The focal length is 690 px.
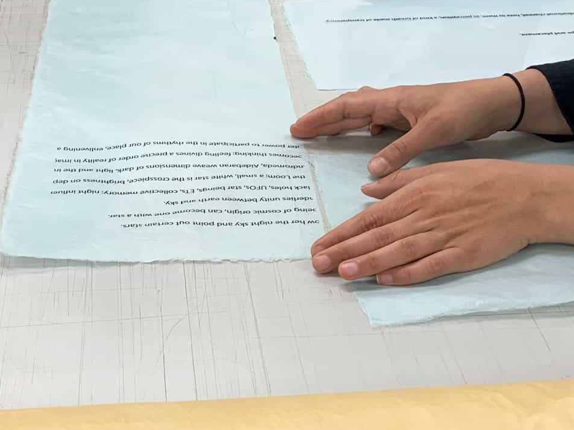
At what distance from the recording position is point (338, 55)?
0.84 metres

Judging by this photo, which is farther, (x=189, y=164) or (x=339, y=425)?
(x=189, y=164)

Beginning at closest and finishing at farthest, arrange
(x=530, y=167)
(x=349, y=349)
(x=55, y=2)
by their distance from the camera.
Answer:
(x=349, y=349), (x=530, y=167), (x=55, y=2)

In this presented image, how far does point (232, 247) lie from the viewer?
590 millimetres

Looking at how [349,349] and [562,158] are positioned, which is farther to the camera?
[562,158]

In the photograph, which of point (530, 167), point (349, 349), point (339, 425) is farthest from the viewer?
point (530, 167)

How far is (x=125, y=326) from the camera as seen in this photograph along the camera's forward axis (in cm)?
52

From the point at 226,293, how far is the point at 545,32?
592 millimetres

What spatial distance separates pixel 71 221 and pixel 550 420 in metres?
0.41

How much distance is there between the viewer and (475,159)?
0.63 m

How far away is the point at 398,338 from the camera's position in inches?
20.8

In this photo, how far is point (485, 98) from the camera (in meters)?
0.69

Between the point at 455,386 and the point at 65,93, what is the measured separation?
0.51 metres

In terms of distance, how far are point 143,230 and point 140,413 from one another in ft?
0.64

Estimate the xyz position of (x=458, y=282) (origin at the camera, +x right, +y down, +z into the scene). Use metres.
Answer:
(0.14, 0.06, 0.57)

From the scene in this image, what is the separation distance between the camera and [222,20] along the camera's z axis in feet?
2.91

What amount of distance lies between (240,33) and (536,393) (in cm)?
57

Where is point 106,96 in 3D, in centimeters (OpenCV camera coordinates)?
(-19, -13, 75)

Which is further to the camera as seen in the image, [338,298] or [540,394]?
[338,298]

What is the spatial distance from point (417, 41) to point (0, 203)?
0.53m

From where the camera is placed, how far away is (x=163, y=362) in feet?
1.64

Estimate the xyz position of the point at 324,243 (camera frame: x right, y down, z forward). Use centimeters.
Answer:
(3, 2, 58)

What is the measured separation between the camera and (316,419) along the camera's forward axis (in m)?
0.44
